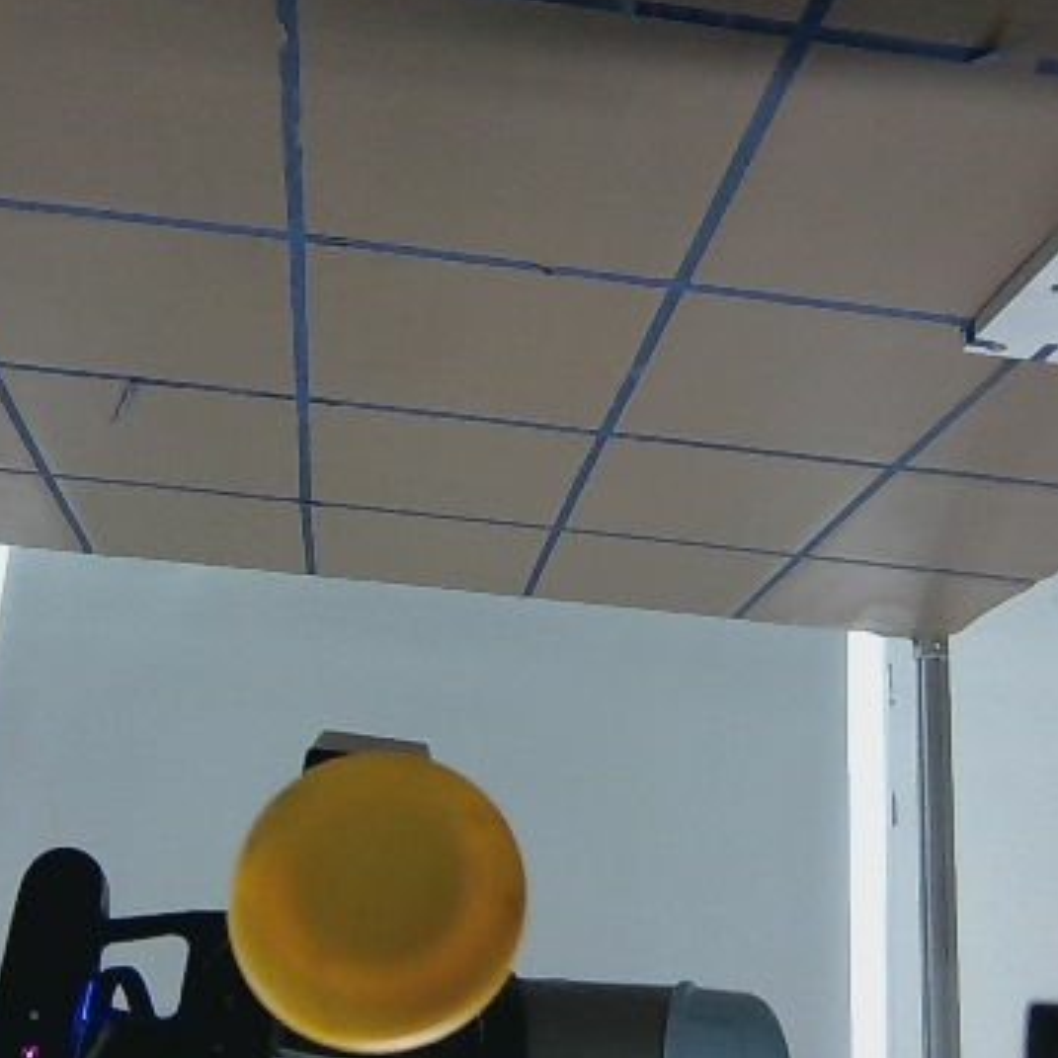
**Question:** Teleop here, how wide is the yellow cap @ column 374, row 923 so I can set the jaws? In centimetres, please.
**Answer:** 4

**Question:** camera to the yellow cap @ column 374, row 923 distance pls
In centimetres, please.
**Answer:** 19

